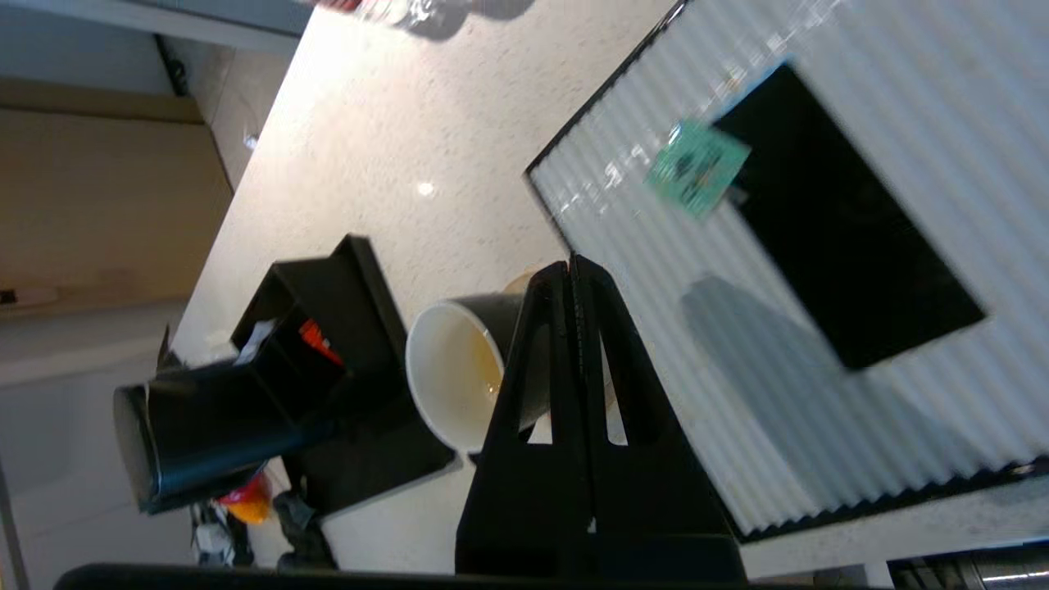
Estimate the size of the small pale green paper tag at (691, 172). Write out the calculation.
Real span: about 2.1 cm
Endpoints: (674, 201), (718, 130)
Span in the image = sqrt((718 - 674)^2 + (201 - 130)^2) = 84 px
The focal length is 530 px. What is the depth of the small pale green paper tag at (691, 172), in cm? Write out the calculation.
Distance = focal length * real span / span in the image = 530 * 2.1 / 84 = 13.2 cm
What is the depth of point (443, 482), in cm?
50.4
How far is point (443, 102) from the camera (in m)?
0.418
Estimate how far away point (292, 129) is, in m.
0.578
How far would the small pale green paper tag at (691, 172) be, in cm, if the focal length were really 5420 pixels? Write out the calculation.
Distance = focal length * real span / span in the image = 5420 * 2.1 / 84 = 135.5 cm
